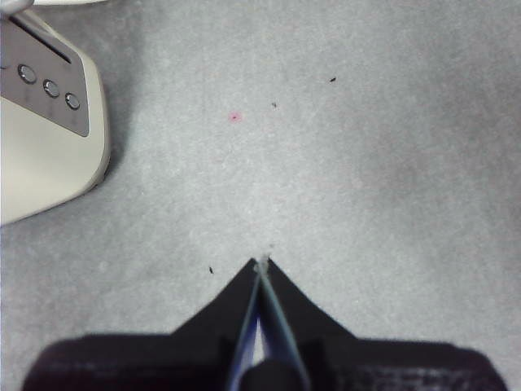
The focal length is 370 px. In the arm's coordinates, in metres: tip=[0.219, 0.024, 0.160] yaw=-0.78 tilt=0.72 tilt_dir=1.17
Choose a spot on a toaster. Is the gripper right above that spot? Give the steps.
Toaster: at (45, 122)
Spot straight below the gripper: (326, 284)
Gap right in the image: about -0.181 m
Gap up in the image: about 0.106 m
Image right, in the arm's axes = (cos(yaw), sin(yaw)) = (cos(-0.78), sin(-0.78)) = (0.711, -0.703)
Image up, in the arm's axes = (-sin(yaw), cos(yaw)) = (0.703, 0.711)
Move = gap right * image right + gap up * image up = -0.181 * (0.711, -0.703) + 0.106 * (0.703, 0.711) = (-0.054, 0.203) m
New position = tip + move = (0.219, 0.024) + (-0.054, 0.203) = (0.165, 0.227) m
Distance to move = sqrt((-0.054)^2 + 0.203^2) = 0.210 m
Lined up (within 0.02 m)? 0.210 >= 0.02, so no
